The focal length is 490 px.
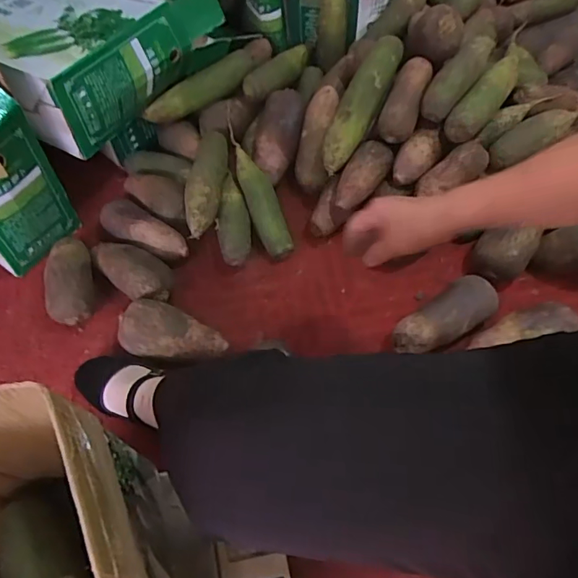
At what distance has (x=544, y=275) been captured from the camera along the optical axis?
0.780 metres

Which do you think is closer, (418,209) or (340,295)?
(418,209)

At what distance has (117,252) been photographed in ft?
2.542

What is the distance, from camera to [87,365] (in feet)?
2.277

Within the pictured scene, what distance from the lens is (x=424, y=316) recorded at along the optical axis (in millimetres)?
691

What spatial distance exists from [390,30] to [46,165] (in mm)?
675

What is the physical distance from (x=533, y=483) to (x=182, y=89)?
2.635 feet

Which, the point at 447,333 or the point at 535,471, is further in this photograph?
the point at 447,333

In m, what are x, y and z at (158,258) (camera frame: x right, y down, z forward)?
(-0.211, -0.049, 0.790)

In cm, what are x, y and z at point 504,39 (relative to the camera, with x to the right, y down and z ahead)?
(48.1, -55.6, 109.0)

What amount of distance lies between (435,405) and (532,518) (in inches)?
3.48

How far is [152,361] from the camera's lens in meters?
0.694

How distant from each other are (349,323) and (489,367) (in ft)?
1.329

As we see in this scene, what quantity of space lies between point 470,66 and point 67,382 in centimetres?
78.7

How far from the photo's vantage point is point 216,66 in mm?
876

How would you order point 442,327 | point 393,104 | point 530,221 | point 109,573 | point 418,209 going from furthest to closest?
point 393,104, point 442,327, point 418,209, point 530,221, point 109,573

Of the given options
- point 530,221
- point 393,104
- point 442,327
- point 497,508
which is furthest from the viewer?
point 393,104

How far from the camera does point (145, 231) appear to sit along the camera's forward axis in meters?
0.794

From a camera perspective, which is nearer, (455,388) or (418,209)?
(455,388)

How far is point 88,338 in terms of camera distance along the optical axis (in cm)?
77.0

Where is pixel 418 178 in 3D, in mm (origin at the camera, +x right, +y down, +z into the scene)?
(208, -178, 790)

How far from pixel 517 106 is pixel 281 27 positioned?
478 mm

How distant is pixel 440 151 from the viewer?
80.3cm
